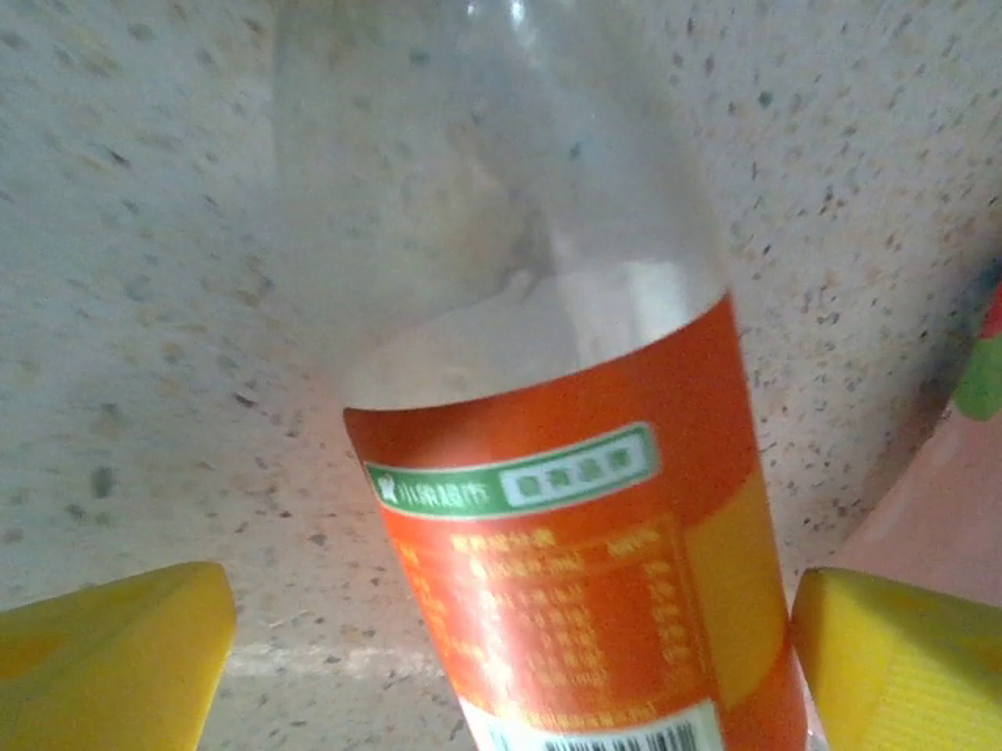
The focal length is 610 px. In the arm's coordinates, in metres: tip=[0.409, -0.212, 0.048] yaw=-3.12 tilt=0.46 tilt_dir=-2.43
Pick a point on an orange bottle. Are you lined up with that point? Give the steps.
Orange bottle: pixel (506, 274)
Where the gripper would land: (509, 598)
Gap right in the image ≈ 0.012 m
Gap up in the image ≈ 0.049 m
Image right, in the arm's axes = (cos(yaw), sin(yaw)) = (cos(-3.12), sin(-3.12)) = (-1.000, -0.022)
Image up, in the arm's axes = (-sin(yaw), cos(yaw)) = (0.022, -1.000)
Move = gap right × image right + gap up × image up = 0.012 × (-1.000, -0.022) + 0.049 × (0.022, -1.000) = (-0.011, -0.049) m
New position = tip + move = (0.409, -0.212) + (-0.011, -0.049) = (0.398, -0.261) m
Distance to move = √((-0.011)² + (-0.049)²) = 0.050 m
Lined up (within 0.02 m)? 0.050 ≥ 0.02, so no
